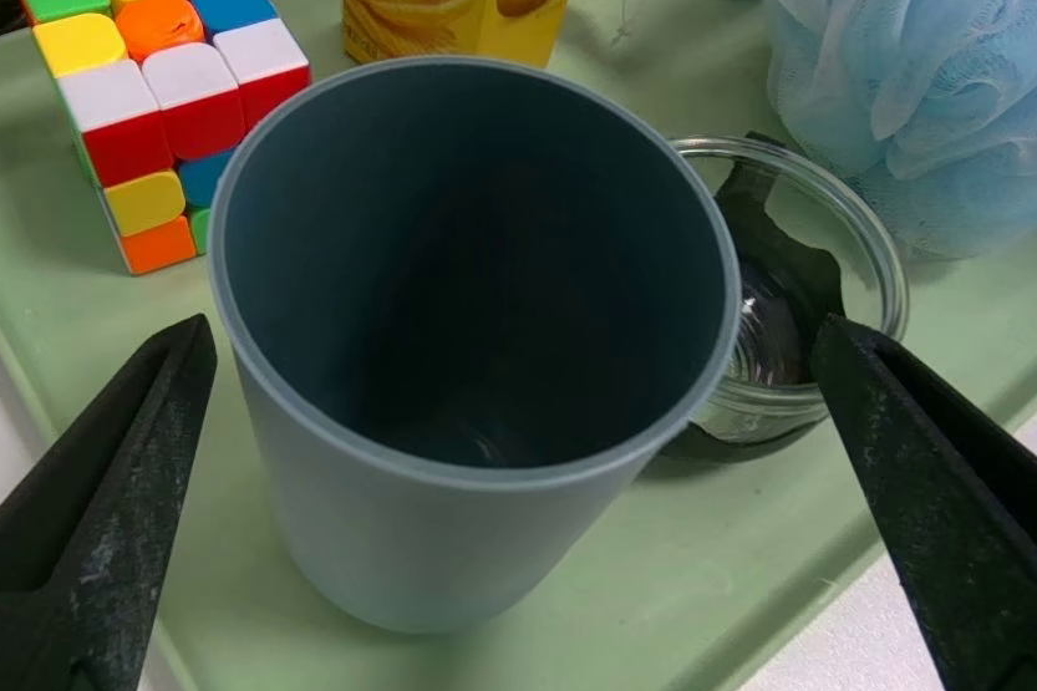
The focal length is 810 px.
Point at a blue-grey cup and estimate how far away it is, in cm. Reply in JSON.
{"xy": [474, 259], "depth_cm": 15.8}
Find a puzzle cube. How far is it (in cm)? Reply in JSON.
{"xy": [169, 51], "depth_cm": 18.8}
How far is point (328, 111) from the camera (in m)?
0.12
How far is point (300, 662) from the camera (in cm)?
17.9
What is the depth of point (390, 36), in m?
0.25
